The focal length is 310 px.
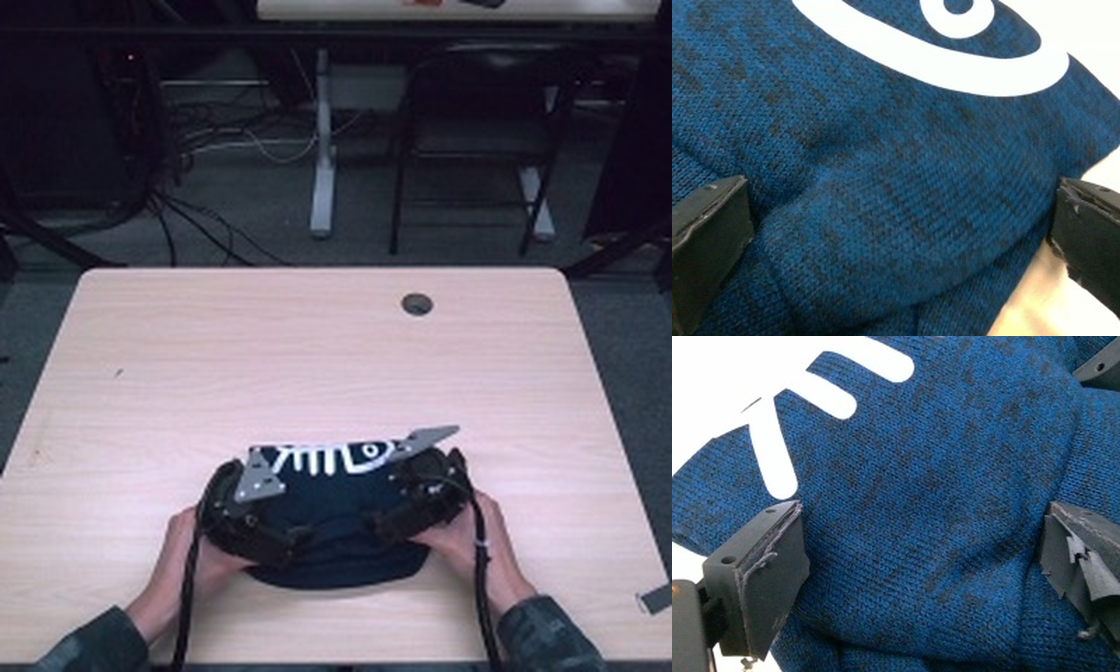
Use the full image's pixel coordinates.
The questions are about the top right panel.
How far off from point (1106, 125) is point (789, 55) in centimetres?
10.5

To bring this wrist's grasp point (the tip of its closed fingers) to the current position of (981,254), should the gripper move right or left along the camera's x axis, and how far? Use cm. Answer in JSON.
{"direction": "right", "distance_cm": 2.3}

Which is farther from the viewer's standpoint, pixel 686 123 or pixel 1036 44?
pixel 1036 44

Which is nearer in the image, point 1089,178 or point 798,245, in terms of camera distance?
point 798,245

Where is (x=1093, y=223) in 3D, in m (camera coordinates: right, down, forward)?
(0.049, 0.014, 0.079)

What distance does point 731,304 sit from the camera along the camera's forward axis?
0.236 feet

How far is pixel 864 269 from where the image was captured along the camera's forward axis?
77 millimetres

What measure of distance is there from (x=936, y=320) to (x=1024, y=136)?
0.059 meters

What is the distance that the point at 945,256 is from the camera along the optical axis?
0.081 m

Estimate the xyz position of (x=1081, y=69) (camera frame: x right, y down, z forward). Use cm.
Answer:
(6.2, -3.3, 10.6)

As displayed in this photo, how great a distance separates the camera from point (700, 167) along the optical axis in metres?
0.080

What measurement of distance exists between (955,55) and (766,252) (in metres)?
0.082

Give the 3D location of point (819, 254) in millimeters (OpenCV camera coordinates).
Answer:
(-20, 22, 76)

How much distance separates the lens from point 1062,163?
9.8 cm

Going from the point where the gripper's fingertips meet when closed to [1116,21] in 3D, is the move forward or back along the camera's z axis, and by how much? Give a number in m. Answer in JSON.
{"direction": "forward", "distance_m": 0.024}

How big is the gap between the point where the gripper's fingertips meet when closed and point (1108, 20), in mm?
117

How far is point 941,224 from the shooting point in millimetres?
83

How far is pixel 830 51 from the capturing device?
9.3 centimetres

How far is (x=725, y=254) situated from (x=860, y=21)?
0.256 ft

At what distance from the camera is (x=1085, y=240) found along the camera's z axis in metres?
0.082

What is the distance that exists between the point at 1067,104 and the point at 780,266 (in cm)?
10.0

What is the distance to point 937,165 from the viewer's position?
8.6cm

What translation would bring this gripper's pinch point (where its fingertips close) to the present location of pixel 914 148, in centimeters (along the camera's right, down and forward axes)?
(0.5, -1.2, -2.5)

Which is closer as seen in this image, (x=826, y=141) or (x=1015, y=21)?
(x=826, y=141)

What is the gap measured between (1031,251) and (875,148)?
0.055 meters
